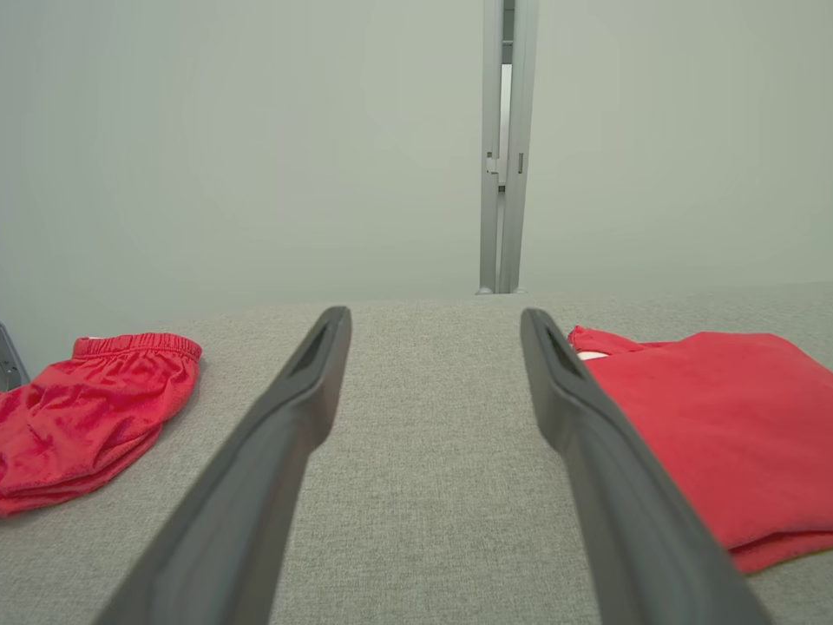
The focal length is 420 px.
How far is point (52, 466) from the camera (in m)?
0.256
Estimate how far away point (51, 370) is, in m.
0.314
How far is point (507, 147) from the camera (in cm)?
74.8
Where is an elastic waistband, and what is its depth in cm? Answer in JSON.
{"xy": [162, 341], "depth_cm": 35.0}
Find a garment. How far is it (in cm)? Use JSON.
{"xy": [806, 471], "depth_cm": 22.7}
